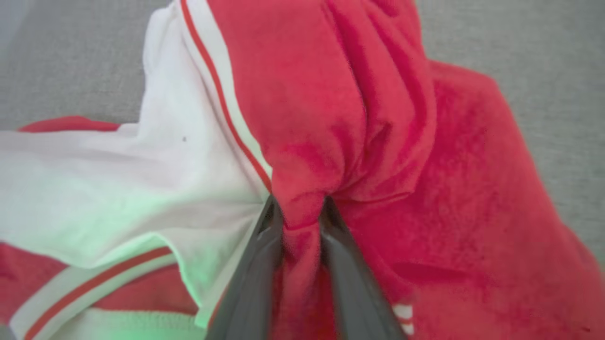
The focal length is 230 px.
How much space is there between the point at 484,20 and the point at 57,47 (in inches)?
12.00

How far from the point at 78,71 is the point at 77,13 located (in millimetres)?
57

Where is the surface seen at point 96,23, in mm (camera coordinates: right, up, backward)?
(-148, 103, -161)

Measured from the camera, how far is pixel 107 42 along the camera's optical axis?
15.5 centimetres

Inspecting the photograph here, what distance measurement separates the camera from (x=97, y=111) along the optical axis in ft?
0.467

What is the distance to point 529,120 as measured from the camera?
13.7cm

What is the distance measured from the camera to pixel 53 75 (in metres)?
0.151

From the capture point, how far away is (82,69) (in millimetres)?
151

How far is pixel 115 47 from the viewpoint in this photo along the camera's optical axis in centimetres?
15.4

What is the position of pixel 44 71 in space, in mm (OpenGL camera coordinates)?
(-178, 66, -152)

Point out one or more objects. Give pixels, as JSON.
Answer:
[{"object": "garment", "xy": [359, 141]}, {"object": "white sleeve", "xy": [117, 179]}]

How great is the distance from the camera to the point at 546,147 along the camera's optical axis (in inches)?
5.21

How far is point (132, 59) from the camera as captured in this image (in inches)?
5.91

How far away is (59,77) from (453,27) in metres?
0.270

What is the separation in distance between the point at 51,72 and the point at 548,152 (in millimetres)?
325
